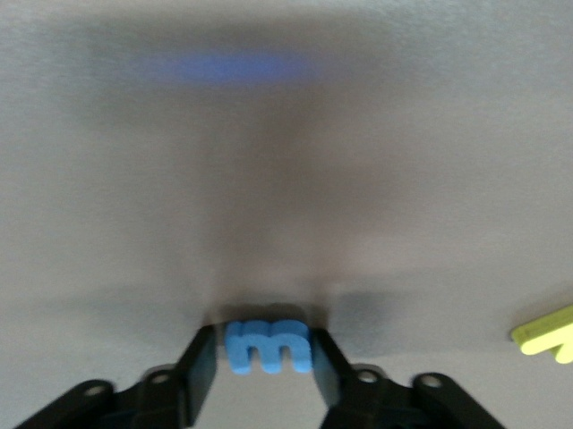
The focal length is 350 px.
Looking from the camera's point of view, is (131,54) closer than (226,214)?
Yes

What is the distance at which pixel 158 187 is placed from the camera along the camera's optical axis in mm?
117

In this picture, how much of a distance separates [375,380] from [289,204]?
0.064 meters

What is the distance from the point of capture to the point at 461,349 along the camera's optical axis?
0.144m

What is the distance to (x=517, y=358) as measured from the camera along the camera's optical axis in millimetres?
146

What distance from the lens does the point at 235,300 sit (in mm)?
138

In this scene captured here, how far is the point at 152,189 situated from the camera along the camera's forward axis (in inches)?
4.62

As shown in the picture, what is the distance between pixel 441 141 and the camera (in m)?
0.107

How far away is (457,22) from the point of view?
3.62 inches

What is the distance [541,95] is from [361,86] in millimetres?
52

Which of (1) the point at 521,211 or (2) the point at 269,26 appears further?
(1) the point at 521,211

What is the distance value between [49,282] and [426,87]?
154mm

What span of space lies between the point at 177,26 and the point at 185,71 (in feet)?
0.039

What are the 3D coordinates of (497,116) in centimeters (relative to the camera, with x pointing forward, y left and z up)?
(10.3, -6.2, 3.0)

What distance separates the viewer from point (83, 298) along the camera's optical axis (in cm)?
13.9

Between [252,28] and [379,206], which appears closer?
[252,28]

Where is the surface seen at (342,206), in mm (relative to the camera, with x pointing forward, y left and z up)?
(118, -18, 3)

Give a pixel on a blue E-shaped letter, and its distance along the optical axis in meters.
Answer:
[268,348], 0.136 meters
